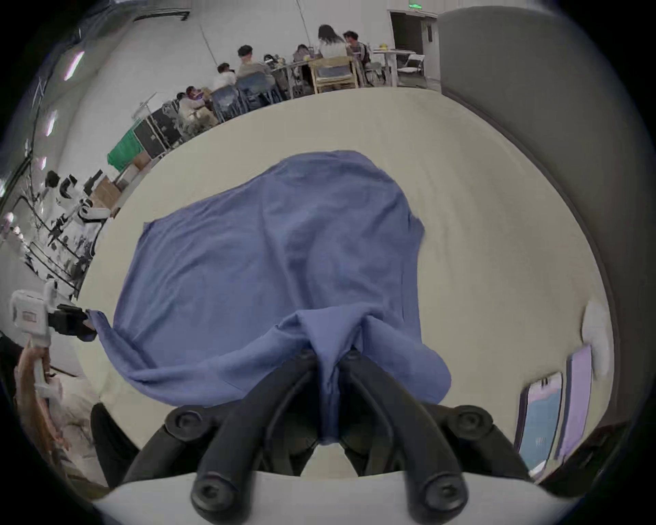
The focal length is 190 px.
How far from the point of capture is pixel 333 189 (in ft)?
0.987

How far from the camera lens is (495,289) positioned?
0.592 feet

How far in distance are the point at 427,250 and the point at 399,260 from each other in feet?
0.135

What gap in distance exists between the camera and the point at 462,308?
18.1 centimetres

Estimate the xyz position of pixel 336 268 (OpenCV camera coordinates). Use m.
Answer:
(0.011, 0.006, 0.232)

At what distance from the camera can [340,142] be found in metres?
0.407

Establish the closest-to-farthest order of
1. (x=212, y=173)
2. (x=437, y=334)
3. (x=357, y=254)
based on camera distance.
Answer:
(x=437, y=334) < (x=357, y=254) < (x=212, y=173)

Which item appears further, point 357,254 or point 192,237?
point 192,237

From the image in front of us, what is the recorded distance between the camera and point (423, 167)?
311 millimetres

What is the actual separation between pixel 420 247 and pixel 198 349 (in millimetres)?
324

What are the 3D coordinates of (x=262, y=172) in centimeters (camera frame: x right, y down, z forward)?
(-13.6, -18.8, 36.6)

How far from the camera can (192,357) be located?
205mm

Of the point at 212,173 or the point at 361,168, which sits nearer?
the point at 361,168

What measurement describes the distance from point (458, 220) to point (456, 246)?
0.049 metres

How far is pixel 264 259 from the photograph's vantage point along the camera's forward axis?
262 mm

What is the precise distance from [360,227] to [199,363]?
28.6 centimetres

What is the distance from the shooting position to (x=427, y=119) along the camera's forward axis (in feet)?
1.423

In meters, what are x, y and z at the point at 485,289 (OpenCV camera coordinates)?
(0.190, 0.032, 0.184)

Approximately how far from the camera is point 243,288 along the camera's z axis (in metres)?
0.246

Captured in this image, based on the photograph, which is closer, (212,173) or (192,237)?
(192,237)

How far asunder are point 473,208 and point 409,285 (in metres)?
0.182

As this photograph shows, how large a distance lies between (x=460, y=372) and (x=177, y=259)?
47.2 centimetres

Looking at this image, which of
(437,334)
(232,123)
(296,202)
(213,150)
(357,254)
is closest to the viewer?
(437,334)
